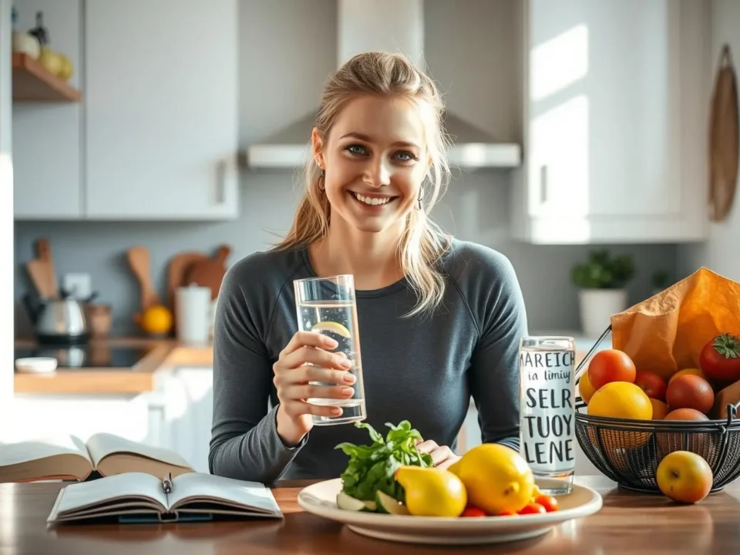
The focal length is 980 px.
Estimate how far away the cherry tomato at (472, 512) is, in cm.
107.1
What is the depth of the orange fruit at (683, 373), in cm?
136.9
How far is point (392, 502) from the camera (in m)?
1.080
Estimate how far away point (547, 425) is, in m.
1.188
